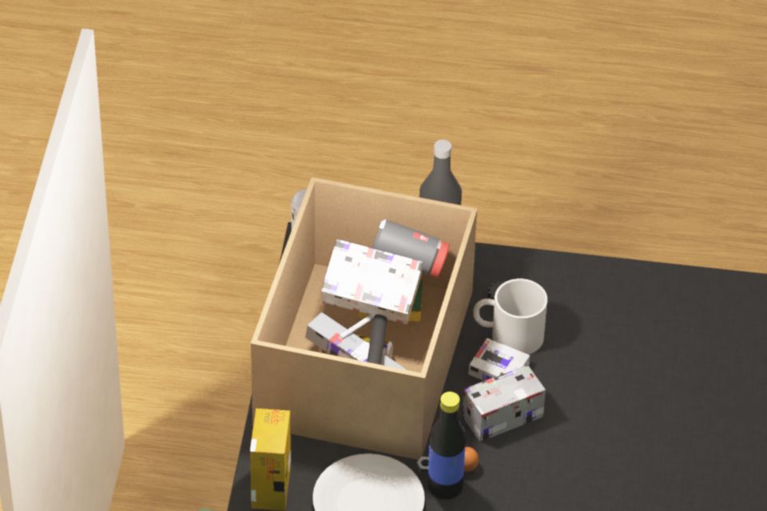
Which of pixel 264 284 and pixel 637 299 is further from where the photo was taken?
pixel 264 284

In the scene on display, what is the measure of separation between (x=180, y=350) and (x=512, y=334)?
1.200 m

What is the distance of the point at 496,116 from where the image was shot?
662.0cm

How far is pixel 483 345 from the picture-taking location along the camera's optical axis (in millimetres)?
5147

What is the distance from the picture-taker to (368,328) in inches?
204.74

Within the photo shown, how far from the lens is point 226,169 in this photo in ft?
21.295

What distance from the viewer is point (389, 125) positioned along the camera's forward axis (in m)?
6.593

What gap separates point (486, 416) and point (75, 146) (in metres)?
0.851

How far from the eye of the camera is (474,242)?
5.154m

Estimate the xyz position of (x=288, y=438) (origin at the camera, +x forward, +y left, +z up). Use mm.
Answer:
(4892, 159, -308)

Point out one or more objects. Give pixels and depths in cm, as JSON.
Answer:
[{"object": "box", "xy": [270, 459], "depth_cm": 482.5}]

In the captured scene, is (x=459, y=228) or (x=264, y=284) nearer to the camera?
(x=459, y=228)

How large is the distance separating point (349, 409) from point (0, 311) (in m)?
0.652

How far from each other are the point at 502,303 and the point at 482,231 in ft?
3.948

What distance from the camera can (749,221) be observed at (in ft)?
21.038

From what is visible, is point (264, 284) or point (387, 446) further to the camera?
point (264, 284)

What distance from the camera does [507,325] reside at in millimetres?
5116

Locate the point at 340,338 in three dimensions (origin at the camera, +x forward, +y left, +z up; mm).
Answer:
(5055, 74, -143)
